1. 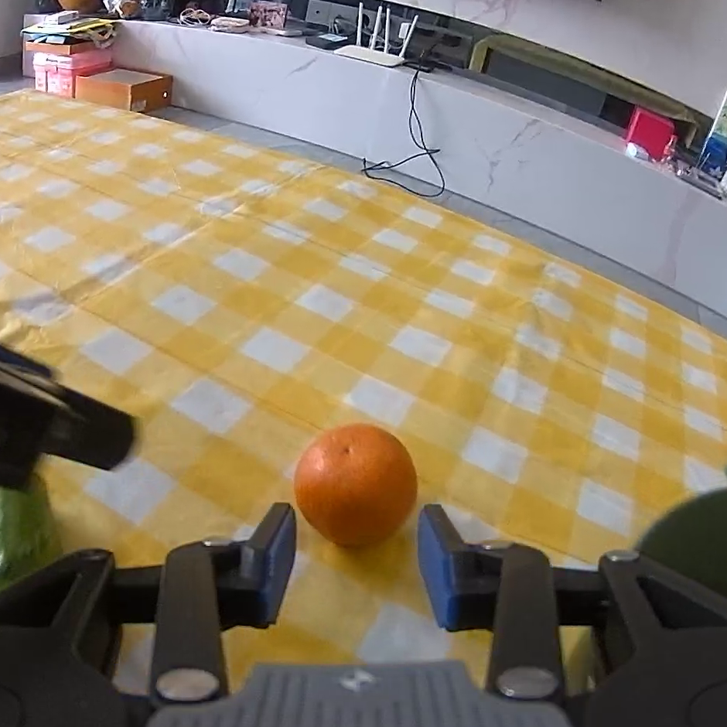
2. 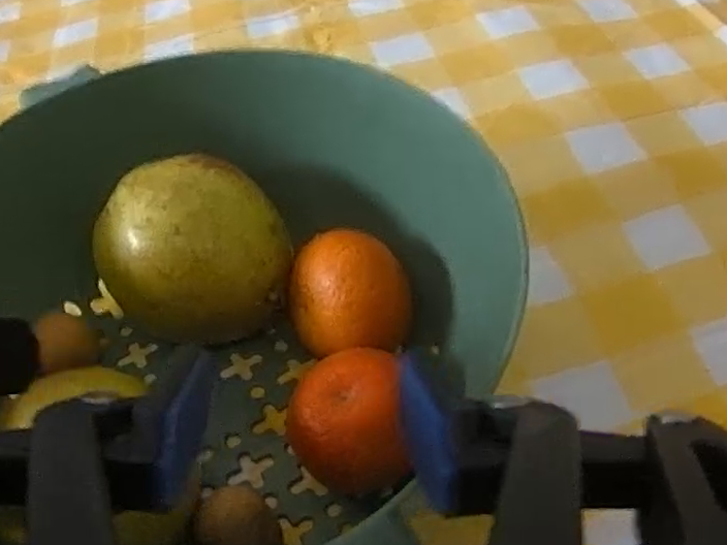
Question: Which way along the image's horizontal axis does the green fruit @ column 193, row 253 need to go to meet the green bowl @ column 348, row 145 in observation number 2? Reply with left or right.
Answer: right

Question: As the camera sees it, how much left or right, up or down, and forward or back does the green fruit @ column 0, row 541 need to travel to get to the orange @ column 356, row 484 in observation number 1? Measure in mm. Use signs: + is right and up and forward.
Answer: [111, 14, 53]

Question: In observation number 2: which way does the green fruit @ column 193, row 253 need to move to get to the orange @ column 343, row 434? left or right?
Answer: right

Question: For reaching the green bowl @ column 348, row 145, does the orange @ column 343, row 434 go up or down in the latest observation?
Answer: up

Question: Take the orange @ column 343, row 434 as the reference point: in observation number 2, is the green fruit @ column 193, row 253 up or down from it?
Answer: up

